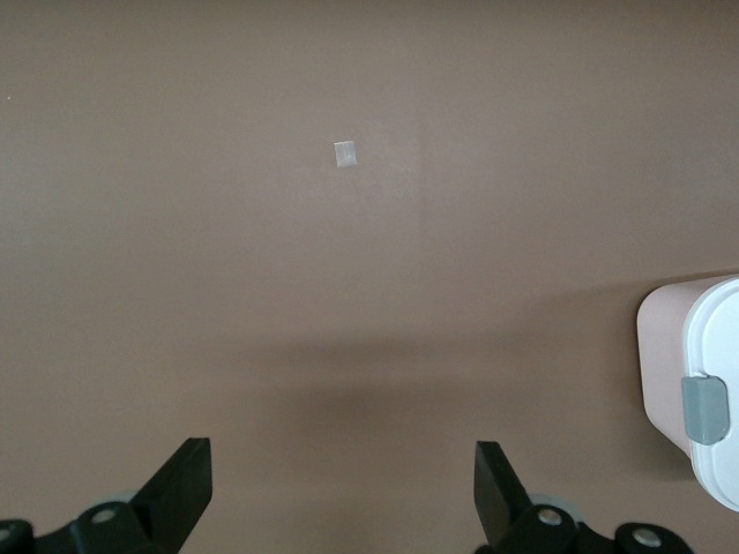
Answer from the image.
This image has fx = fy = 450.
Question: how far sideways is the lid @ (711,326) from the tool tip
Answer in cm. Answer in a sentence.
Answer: That's 32.5 cm right.

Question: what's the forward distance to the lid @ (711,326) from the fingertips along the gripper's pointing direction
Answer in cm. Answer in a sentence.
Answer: The lid @ (711,326) is 25.0 cm ahead.

